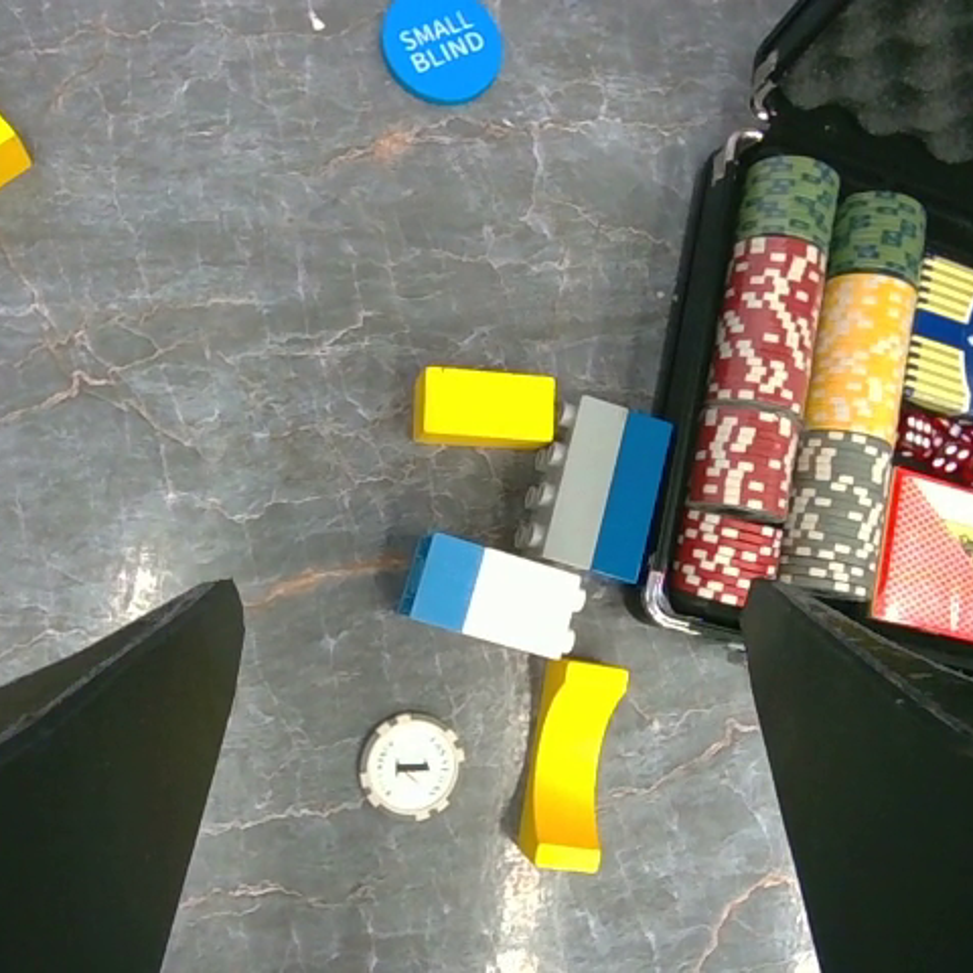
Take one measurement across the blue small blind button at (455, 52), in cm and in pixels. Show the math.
True size ≈ 5.0 cm
Opposite edges: (382, 52), (501, 52)
Size in pixels = 501 - 382 = 119 px
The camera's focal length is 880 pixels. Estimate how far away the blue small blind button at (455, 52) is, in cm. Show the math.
Distance from the camera = focal length × true size / size in pixels = 880 × 5.0 / 119 = 37.0 cm
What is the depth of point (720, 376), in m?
0.34
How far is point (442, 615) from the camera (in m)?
0.31
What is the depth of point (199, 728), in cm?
12.6
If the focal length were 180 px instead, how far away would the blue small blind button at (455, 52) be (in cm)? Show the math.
Distance from the camera = focal length × true size / size in pixels = 180 × 5.0 / 119 = 7.6 cm
